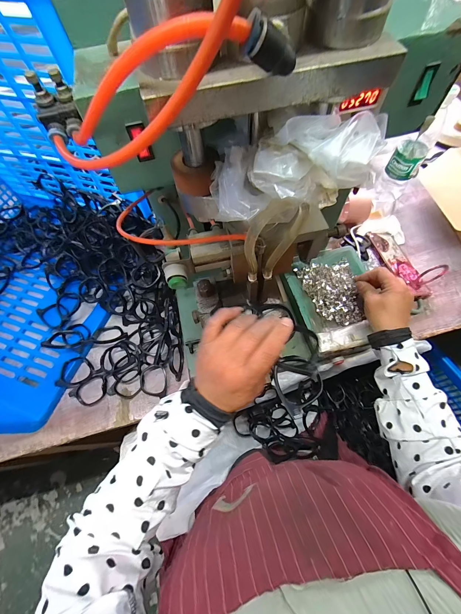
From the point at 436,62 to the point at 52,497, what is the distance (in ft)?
5.090

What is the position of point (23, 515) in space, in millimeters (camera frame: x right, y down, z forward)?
(-811, 819, 1017)

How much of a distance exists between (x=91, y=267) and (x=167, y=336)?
0.731 ft

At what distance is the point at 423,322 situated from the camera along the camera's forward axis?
0.509 metres

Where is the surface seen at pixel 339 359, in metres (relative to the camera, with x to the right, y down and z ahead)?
(0.193, 0.094, 0.458)

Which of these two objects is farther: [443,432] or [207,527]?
[443,432]

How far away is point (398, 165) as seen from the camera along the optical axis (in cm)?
58.0

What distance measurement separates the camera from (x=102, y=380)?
1.544ft

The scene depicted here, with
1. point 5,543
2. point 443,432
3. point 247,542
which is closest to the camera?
point 247,542

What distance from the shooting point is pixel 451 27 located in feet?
0.661

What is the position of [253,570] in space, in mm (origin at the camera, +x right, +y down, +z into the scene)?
(18, 199, 196)

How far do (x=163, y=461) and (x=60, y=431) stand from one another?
29.2 cm

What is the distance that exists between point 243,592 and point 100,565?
0.130 metres

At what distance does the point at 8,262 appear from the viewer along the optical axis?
23.28 inches

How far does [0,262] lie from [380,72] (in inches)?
29.72

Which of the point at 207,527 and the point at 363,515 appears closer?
the point at 363,515

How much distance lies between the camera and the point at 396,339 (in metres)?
0.364

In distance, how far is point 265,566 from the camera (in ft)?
0.649

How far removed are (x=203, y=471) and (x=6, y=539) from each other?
1.106m

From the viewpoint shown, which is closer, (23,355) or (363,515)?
(363,515)

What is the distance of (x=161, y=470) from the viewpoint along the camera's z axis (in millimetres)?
262

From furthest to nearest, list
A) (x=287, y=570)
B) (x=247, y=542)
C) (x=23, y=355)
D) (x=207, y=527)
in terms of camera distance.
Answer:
(x=23, y=355) → (x=207, y=527) → (x=247, y=542) → (x=287, y=570)

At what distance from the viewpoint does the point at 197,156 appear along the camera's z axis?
0.172 m
